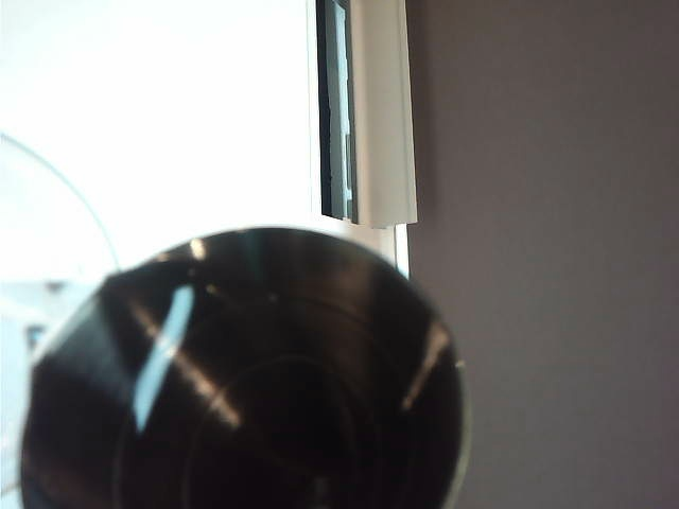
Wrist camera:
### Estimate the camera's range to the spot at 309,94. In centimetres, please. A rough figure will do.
Somewhere near 49cm.

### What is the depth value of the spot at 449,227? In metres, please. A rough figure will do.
0.53m or so.

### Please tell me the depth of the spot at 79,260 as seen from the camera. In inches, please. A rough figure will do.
It's roughly 11in from the lens.

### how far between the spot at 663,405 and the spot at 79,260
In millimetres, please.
Straight line: 452mm.

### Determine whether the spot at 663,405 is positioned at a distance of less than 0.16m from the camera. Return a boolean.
false

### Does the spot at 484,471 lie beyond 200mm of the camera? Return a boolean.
true

